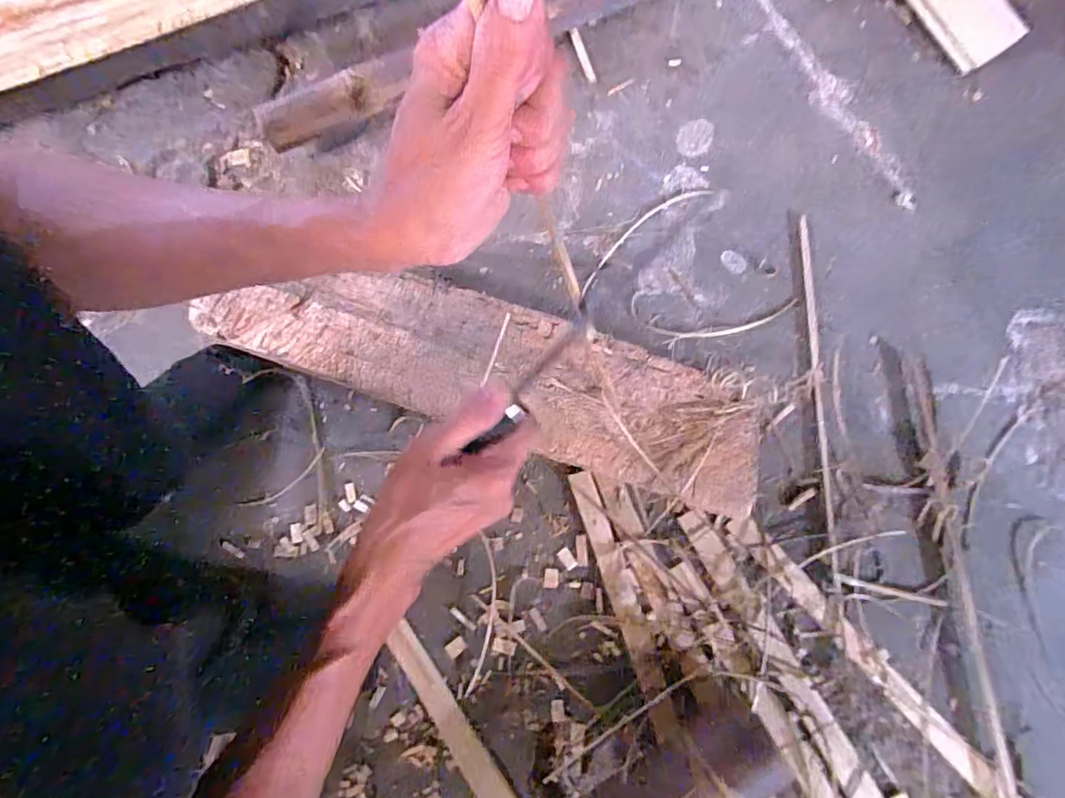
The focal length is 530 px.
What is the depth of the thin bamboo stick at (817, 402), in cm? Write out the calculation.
Opposite edges: (798, 218), (834, 594)
True size ≈ 36.5 cm
Apparent size = √((834 − 798)² + (594 − 218)²) = 378 px
Distance from the camera = focal length × true size ÷ apparent size = 530 × 36.5 ÷ 378 = 51.2 cm
